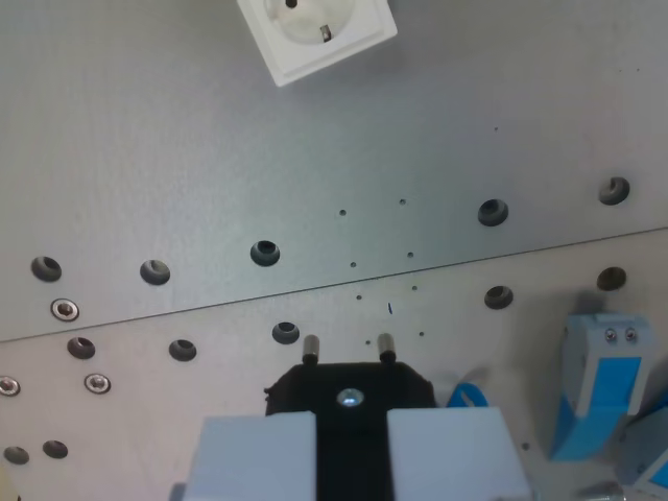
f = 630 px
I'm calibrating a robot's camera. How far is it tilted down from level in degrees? approx. 63 degrees
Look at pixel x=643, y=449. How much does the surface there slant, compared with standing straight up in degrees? approx. 10 degrees
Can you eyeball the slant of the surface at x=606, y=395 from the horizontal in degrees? approx. 3 degrees
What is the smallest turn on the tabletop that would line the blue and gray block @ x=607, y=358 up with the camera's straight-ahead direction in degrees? approx. 2 degrees
